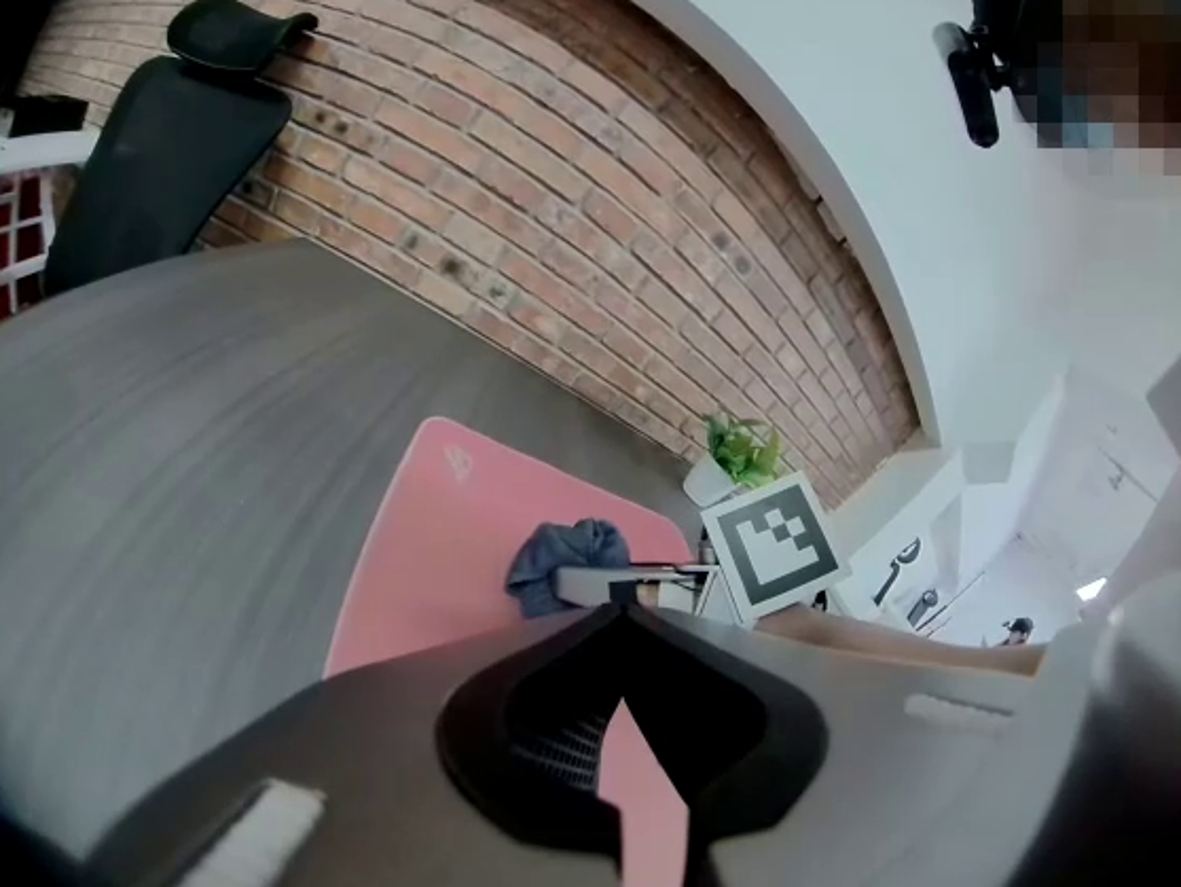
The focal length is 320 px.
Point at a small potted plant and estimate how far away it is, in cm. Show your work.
Pixel: (739, 458)
Edge pixels: (704, 457), (775, 471)
Apparent size = sqrt((775 - 704)**2 + (471 - 457)**2) = 72 px
Real size ~ 15.2 cm
Distance from the camera = focal length * real size / apparent size = 320 * 15.2 / 72 = 67.6 cm
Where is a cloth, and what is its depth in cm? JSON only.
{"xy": [589, 545], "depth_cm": 23.3}
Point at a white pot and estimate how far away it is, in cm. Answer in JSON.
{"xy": [707, 483], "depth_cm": 65.1}
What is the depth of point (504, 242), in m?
0.496
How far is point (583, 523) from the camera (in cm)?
24.0
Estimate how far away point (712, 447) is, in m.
0.645
